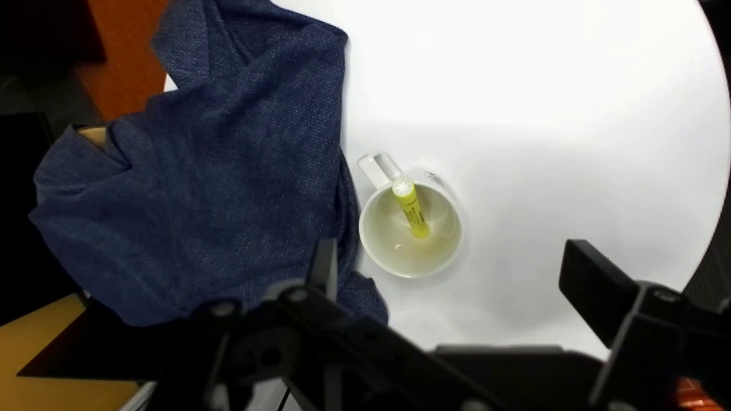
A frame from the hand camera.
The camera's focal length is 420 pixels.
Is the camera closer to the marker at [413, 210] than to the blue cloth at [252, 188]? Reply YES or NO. YES
